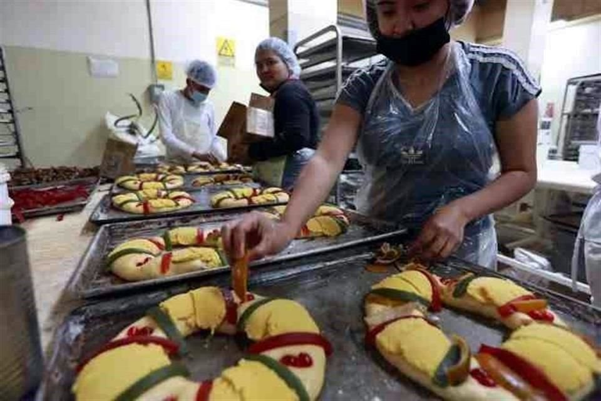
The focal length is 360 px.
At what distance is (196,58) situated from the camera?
4.05m

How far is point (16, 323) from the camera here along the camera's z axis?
404 mm

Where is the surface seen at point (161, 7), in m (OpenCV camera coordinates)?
(-1.43, -1.98, 3.75)

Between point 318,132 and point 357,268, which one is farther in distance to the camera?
point 318,132

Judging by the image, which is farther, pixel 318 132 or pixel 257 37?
pixel 257 37

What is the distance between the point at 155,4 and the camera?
12.2 ft

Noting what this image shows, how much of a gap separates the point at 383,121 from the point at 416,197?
23 centimetres

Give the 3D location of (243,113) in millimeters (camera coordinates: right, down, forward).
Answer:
(-299, -458, 1922)

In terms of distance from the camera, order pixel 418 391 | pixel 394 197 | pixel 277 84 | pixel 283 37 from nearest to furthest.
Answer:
pixel 418 391
pixel 394 197
pixel 277 84
pixel 283 37

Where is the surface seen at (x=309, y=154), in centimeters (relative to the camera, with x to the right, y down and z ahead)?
(5, -25, 195)

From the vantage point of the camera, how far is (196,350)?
59 centimetres

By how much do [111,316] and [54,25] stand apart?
3.72 meters

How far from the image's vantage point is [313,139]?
2.03 metres

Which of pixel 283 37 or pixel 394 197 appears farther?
pixel 283 37

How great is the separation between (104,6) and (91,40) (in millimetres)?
345

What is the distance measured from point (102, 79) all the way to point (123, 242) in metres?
3.23

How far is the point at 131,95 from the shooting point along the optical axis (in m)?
3.73

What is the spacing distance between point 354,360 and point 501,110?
0.71 metres

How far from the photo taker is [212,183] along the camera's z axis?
1.96 metres

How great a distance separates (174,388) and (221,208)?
0.94 m

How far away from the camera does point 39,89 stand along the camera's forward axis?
11.0ft

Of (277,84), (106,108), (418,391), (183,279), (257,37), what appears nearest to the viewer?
(418,391)

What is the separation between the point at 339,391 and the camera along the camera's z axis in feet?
1.66
